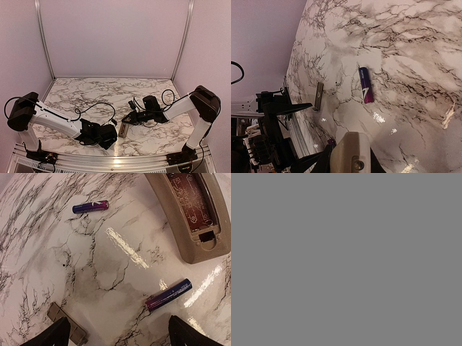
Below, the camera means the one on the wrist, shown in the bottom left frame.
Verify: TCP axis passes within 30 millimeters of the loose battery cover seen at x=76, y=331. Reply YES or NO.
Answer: NO
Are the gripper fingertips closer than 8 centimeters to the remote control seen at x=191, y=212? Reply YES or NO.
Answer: NO
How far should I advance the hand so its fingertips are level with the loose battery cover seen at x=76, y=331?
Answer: 0.9 centimeters
